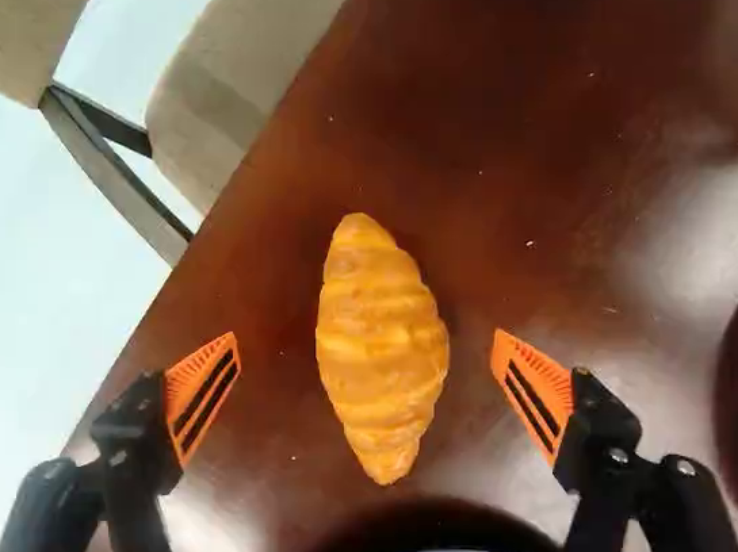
1. In this picture, how far from the camera is point (230, 380)?
Roughly 6.9 inches.
2. what is distance of point (516, 368) to the camera
Roughly 6.2 inches.
3. Point (540, 522) is how far from the camera?
Roughly 8.1 inches.
